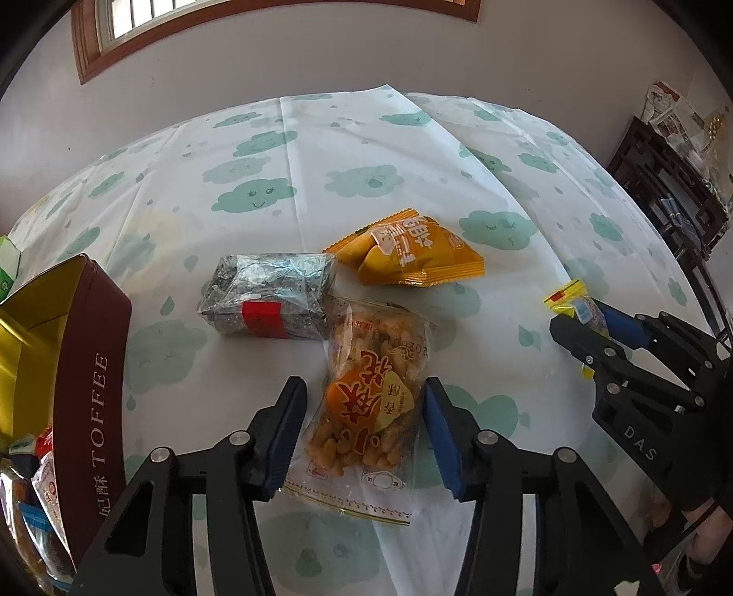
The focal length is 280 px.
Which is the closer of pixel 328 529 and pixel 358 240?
pixel 328 529

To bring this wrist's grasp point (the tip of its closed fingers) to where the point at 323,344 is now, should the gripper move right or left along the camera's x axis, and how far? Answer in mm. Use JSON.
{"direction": "left", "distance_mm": 20}

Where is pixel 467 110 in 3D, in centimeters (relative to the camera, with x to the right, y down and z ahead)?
(16.7, -33.0, 35.5)

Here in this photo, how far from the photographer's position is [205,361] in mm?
130

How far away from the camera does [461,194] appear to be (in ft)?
0.701

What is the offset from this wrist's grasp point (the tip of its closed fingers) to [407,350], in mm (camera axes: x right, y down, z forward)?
(19, -18, -9)

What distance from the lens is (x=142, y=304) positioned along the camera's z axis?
0.144 meters

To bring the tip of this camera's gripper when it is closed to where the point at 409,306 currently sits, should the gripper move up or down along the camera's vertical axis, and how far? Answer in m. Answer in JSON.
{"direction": "up", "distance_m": 0.037}

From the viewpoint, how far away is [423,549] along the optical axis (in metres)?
0.091

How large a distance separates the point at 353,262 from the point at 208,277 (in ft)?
0.301

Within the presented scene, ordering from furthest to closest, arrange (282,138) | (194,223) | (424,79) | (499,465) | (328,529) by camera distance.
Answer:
(424,79)
(282,138)
(194,223)
(328,529)
(499,465)

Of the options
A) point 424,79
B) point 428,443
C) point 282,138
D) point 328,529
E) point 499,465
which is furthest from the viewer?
point 424,79

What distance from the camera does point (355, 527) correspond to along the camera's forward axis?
0.096m

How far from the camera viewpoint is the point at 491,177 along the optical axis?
223mm

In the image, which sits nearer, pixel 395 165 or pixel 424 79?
pixel 395 165

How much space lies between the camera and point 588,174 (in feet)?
0.987

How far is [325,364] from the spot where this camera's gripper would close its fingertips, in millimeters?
22

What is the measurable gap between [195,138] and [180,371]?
1.033 feet

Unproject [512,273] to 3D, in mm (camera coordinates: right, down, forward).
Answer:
(100, -26, 173)

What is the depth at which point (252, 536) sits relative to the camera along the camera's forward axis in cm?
4.6

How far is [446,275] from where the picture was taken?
14.3 cm

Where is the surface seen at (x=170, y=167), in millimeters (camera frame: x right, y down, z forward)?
(-218, -161, 229)

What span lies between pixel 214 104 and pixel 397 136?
935mm

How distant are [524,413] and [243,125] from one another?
407 millimetres

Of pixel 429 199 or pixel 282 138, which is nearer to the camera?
pixel 429 199

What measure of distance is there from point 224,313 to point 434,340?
105mm

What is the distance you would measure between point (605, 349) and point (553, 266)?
0.093 meters
